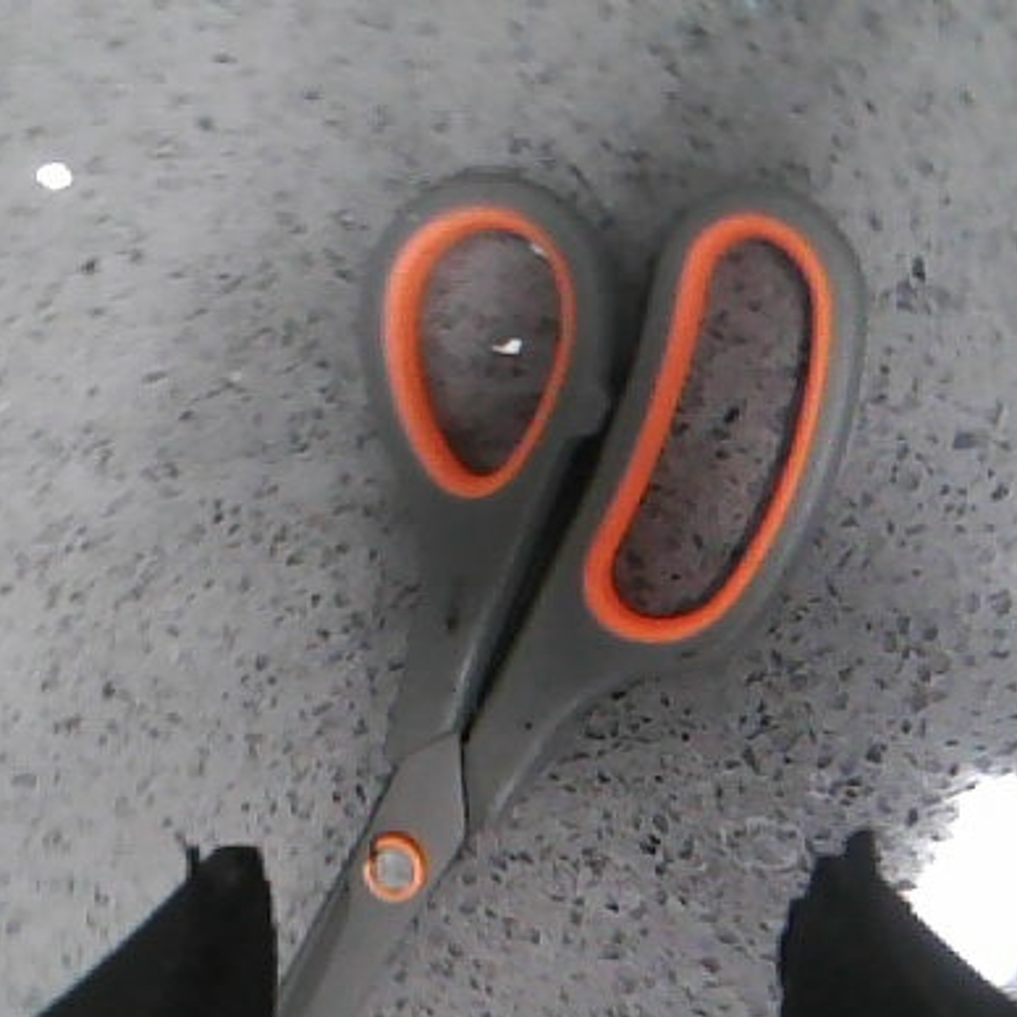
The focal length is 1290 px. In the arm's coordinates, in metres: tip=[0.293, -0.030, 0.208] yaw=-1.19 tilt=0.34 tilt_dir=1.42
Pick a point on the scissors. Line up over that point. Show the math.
Scissors: at (525, 622)
Where the gripper would land: (696, 687)
Gap right in the picture ≈ -0.026 m
Gap up in the picture ≈ 0.010 m
Picture right, in the arm's axes = (cos(yaw), sin(yaw)) = (cos(-1.19), sin(-1.19)) = (0.372, -0.928)
Picture up, in the arm's axes = (-sin(yaw), cos(yaw)) = (0.928, 0.372)
Move = gap right × picture right + gap up × picture up = -0.026 × (0.372, -0.928) + 0.010 × (0.928, 0.372) = (0.000, 0.028) m
New position = tip + move = (0.293, -0.030) + (0.000, 0.028) = (0.293, -0.002) m
Distance to move = √(0.000² + 0.028²) = 0.028 m
Lined up before the move (within 0.02 m)? 0.028 ≥ 0.02, so no
